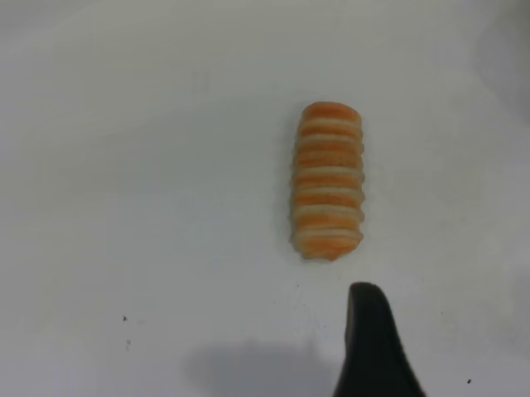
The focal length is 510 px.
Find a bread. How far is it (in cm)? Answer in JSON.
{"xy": [328, 177], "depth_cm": 45.0}
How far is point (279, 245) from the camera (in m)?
0.47
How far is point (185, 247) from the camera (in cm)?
47.1
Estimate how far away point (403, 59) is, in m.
0.53
